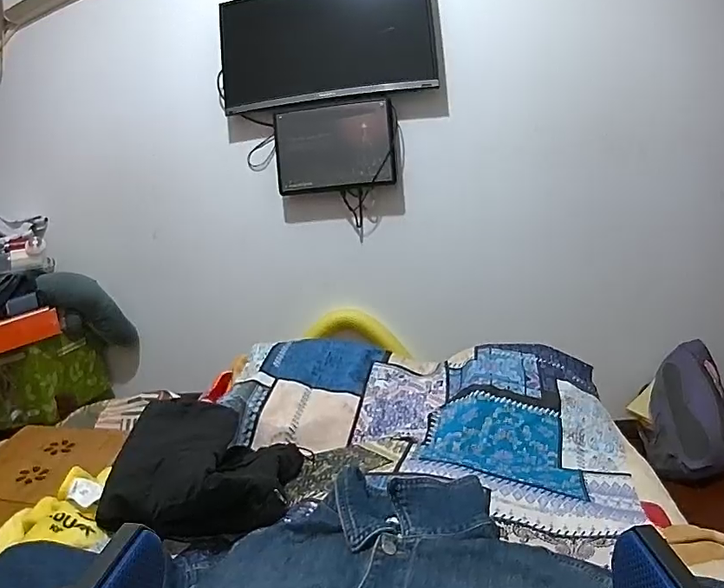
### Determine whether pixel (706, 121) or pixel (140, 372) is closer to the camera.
pixel (706, 121)

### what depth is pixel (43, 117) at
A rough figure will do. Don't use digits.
one hundred ninety centimetres

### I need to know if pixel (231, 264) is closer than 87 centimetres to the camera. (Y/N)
N

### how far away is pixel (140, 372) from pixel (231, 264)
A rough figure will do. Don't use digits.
sixty centimetres

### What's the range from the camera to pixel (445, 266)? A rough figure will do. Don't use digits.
one hundred seventy-nine centimetres

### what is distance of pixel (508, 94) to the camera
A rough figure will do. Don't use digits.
one hundred sixty-five centimetres

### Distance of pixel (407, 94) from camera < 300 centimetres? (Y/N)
Y

